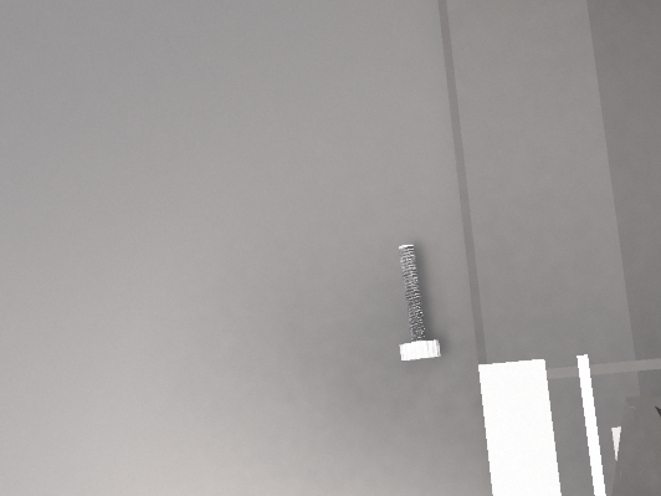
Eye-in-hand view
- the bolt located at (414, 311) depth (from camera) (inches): 7
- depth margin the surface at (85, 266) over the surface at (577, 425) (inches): 1
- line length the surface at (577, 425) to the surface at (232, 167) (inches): 3
